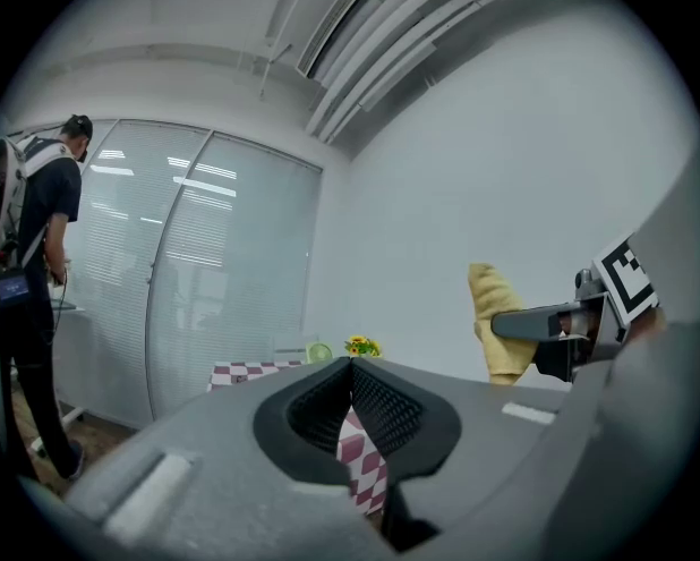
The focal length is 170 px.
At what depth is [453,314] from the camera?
2.050ft

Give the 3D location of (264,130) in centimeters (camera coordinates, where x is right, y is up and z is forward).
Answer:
(-80.3, 139.6, 118.1)

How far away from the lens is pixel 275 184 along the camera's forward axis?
1.238 meters

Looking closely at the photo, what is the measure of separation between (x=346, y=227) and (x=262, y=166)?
0.904 meters

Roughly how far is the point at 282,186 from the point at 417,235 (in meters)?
1.155

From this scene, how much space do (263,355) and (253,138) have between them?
1770 millimetres

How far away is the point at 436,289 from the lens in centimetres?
70.8

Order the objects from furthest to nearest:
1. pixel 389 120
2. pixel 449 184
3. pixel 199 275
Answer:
pixel 389 120
pixel 199 275
pixel 449 184

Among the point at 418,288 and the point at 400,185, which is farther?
the point at 400,185

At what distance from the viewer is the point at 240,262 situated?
1.049 meters

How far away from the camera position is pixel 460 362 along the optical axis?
558mm

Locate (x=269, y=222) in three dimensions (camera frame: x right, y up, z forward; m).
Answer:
(-0.614, 0.436, 1.184)

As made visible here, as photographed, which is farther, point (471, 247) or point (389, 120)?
point (389, 120)

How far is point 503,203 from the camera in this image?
0.497 m

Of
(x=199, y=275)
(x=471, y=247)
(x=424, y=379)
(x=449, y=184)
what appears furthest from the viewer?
(x=199, y=275)

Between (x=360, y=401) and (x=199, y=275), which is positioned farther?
(x=199, y=275)

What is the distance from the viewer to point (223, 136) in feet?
3.212

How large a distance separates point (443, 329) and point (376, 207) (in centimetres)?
90.8

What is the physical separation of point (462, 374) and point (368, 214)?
1.131 m

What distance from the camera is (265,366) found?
0.675 metres

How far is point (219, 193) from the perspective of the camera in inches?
38.80

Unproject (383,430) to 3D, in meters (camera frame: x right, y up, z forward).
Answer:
(0.017, -0.078, 0.072)

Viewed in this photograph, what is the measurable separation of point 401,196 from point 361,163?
32.24 inches
